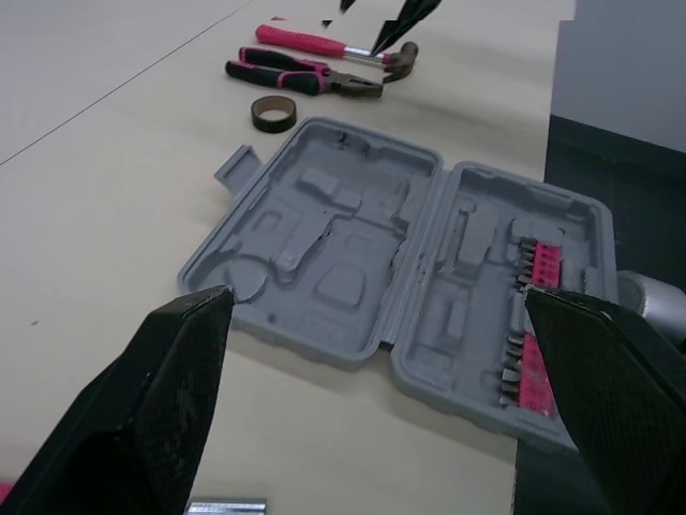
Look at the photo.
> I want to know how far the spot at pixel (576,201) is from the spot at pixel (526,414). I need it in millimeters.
Around 177mm.
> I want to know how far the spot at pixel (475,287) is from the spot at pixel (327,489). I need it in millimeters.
Around 147mm.
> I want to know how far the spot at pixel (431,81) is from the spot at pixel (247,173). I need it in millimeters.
Around 257mm.
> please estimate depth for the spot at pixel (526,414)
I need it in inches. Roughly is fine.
Around 8in.
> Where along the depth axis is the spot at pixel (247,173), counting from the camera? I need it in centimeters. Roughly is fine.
Around 29cm.
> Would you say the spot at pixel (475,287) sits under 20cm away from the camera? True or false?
False.
